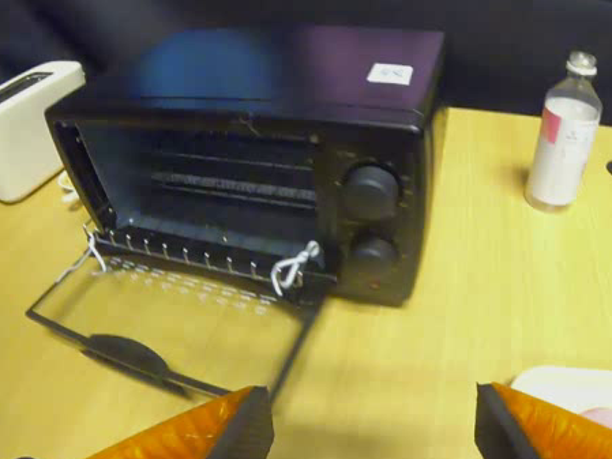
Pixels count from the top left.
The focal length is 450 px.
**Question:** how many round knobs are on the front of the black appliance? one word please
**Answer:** two

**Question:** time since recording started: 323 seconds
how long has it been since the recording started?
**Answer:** it's been 323 seconds since the recording started.

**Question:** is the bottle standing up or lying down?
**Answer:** standing upright

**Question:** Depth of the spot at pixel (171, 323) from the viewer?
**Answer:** ~39.0 centimetres

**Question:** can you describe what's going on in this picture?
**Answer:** a black appliance with two knobs sits on a light wooden table, with its front hanging down and white string tied at the corners. there's a bottle to the right, a cream-coloured appliance on the left and part of a white dish at the lower right. two orange and black gripper fingers show at the bottom edge.

